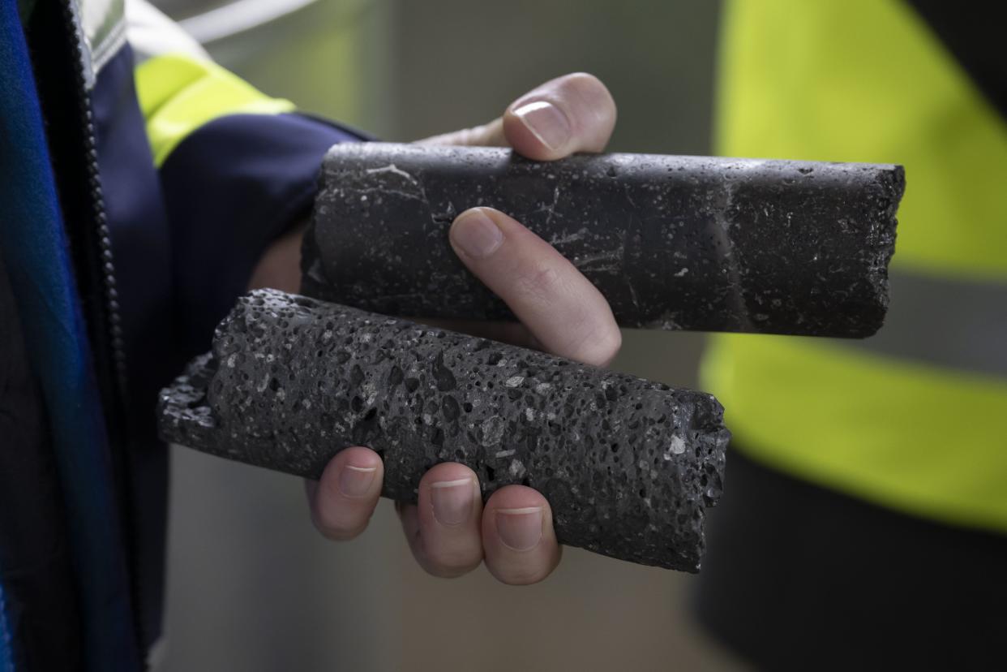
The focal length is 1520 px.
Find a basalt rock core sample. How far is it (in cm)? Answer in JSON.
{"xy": [616, 236], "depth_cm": 36.7}
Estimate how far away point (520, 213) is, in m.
0.372
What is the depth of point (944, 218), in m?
0.458
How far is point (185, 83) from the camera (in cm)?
43.3
